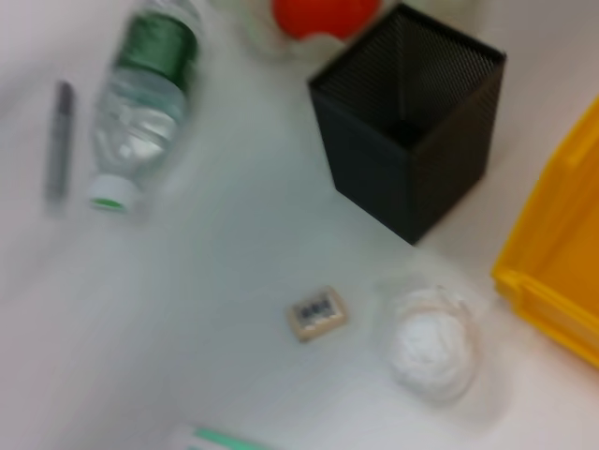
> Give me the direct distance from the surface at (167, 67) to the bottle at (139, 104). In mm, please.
34mm
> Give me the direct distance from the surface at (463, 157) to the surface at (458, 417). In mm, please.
143mm
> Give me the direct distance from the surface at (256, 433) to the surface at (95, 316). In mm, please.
137mm
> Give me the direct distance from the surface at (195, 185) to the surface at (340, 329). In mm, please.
154mm
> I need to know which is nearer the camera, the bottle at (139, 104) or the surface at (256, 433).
the surface at (256, 433)
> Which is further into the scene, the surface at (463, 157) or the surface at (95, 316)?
the surface at (95, 316)
